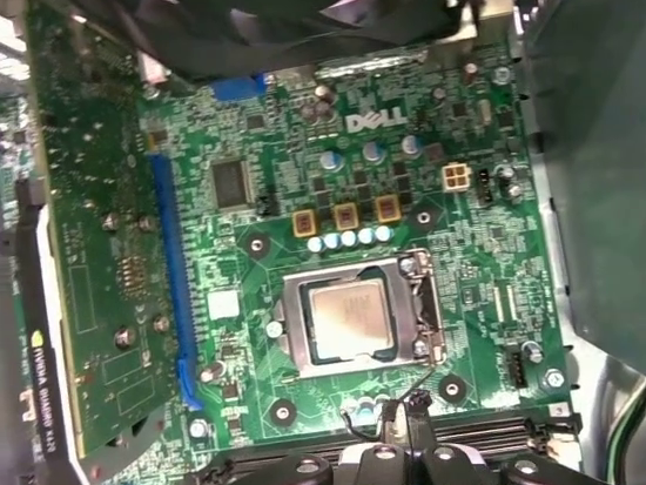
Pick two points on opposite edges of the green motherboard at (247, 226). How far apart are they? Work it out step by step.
Real span ≈ 17.8 cm
Edge pixels: (57, 256), (533, 182)
Span in pixels = √((533 − 57)² + (256 − 182)²) = 482 px
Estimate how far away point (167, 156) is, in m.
0.21
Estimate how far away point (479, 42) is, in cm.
19.9
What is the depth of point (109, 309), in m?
0.16
